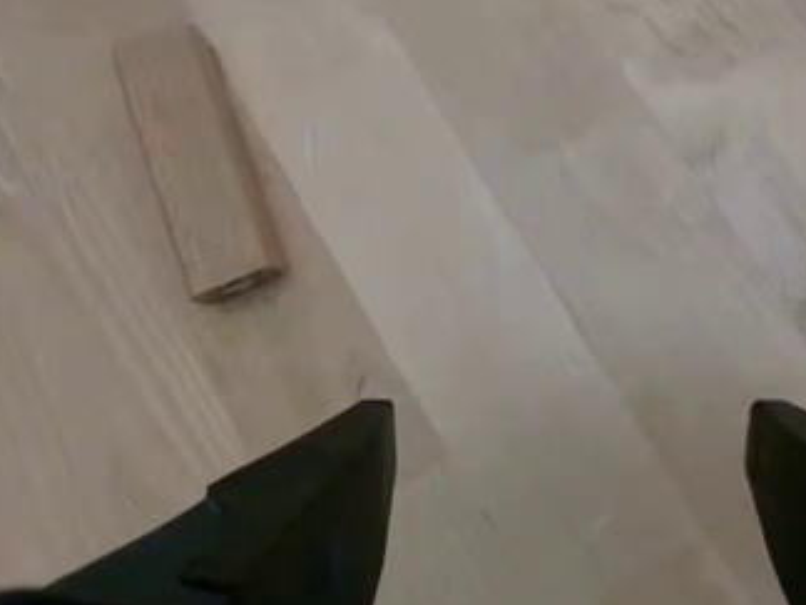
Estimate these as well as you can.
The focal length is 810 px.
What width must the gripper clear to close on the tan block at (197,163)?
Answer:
1.1 inches
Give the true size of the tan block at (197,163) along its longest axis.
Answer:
3.1 inches
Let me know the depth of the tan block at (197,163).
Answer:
8.7 inches
